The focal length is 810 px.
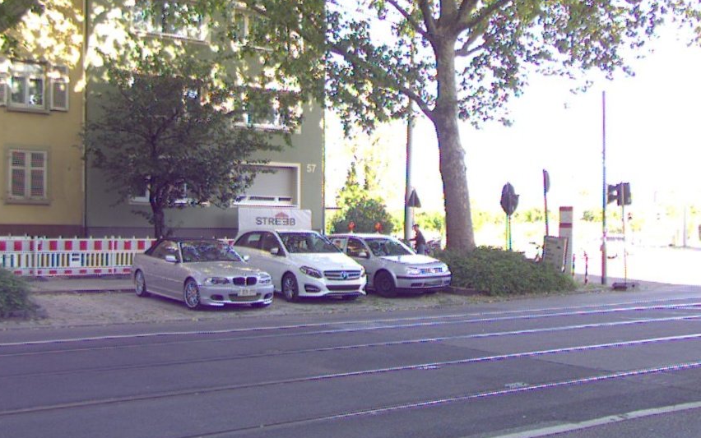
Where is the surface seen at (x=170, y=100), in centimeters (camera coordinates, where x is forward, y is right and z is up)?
(2405, -543, 342)

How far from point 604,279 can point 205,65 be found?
1571 cm

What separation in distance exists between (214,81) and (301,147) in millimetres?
4461

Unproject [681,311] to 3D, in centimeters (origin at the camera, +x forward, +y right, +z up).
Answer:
(1438, 564, -153)

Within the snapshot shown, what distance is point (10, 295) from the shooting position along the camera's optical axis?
13351mm

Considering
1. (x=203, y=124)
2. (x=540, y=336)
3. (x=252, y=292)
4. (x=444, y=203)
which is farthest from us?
(x=203, y=124)

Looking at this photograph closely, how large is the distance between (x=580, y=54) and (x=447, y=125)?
21.1ft

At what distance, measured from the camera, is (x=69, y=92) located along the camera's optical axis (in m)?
27.2

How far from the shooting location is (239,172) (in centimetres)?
2643

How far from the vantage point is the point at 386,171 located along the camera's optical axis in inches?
2689

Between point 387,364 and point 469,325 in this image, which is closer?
point 387,364

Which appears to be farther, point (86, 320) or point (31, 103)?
point (31, 103)

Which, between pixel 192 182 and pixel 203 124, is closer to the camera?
pixel 192 182

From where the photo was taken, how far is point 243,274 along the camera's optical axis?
15.7 meters

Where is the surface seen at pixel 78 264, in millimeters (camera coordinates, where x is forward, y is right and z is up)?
(20932, -7199, -1146)

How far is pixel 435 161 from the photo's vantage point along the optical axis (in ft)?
75.6

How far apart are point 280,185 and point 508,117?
9714 millimetres

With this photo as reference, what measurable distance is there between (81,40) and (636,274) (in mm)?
19934

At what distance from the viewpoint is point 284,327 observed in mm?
11501

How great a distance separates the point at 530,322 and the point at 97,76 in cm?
1967

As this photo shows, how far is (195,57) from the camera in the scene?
29598 mm

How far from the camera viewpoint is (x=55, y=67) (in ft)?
87.9

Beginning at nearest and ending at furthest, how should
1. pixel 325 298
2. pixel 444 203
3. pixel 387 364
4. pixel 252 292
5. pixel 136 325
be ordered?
pixel 387 364, pixel 136 325, pixel 252 292, pixel 325 298, pixel 444 203
